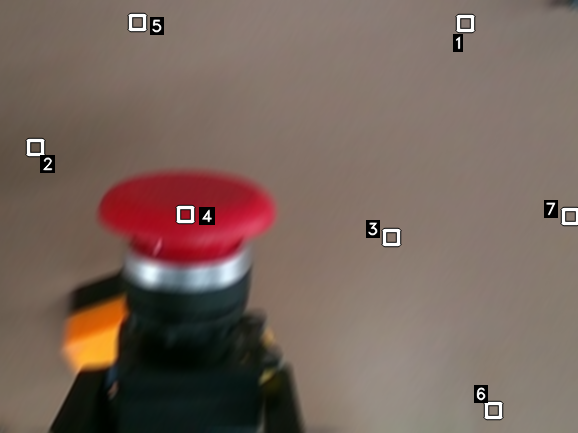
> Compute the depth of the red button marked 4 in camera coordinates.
13.1 cm
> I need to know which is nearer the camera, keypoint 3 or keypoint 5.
keypoint 5
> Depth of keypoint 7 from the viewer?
55.3 cm
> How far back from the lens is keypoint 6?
66.1 cm
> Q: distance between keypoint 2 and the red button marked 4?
32.5 cm
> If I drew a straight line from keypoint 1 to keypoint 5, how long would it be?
22.3 cm
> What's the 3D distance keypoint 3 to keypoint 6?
25.1 cm
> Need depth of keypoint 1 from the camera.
44.1 cm
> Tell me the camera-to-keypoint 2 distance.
41.5 cm
